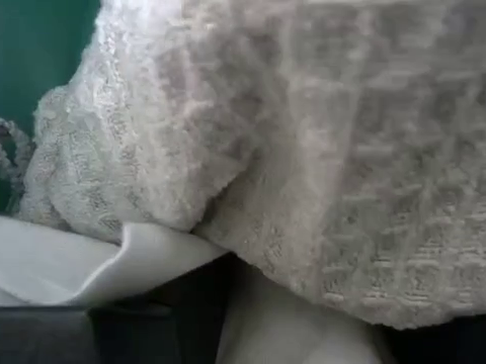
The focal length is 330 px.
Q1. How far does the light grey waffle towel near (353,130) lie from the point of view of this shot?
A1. Somewhere near 5.1 centimetres.

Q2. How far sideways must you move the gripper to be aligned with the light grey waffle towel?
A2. Best guess: 0.4 centimetres right.

